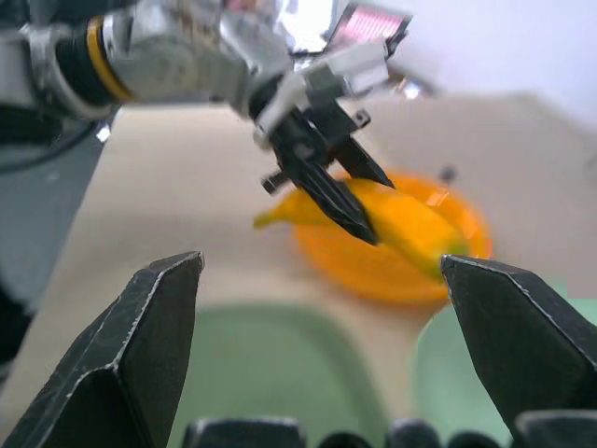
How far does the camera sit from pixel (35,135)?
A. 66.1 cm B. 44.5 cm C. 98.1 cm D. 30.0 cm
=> D
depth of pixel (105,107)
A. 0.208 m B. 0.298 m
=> B
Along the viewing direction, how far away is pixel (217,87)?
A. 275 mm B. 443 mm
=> A
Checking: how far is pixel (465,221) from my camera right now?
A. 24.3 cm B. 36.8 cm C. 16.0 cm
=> B
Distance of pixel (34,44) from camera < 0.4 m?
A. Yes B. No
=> A
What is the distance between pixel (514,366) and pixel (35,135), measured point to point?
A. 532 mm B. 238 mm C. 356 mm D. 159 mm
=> C
